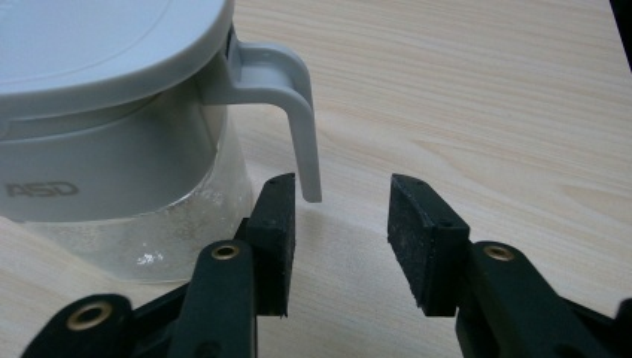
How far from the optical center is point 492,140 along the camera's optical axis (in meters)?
0.203

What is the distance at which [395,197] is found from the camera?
0.098m

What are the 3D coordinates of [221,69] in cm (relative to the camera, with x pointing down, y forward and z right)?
(-2.9, 8.6, -2.5)

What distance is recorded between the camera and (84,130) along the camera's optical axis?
0.071 metres

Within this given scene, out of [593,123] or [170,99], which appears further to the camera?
[593,123]

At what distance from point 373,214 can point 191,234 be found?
9.3cm

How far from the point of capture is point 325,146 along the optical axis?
7.86 inches

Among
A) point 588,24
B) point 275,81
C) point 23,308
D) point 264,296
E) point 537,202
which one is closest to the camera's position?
point 264,296

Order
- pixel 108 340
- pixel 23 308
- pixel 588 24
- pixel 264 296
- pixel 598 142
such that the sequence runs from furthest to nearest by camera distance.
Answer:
pixel 588 24
pixel 598 142
pixel 23 308
pixel 264 296
pixel 108 340

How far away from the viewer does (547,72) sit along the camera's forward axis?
0.243 metres

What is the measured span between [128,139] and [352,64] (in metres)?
0.199

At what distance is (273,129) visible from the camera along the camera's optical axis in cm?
20.7

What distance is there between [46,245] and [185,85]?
0.140 m

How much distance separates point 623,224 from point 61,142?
0.243 meters

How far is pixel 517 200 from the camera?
178mm

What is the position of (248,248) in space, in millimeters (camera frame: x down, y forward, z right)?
(15, 70, -14)

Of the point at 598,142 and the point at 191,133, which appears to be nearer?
the point at 191,133

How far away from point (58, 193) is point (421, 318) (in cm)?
14.2

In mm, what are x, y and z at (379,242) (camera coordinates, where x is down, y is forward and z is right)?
(32, 164, 32)

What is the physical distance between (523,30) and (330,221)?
0.250 m

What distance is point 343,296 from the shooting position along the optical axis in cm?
14.9

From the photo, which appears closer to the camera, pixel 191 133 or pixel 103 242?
pixel 191 133

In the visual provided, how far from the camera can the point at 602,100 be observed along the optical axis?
0.226 metres
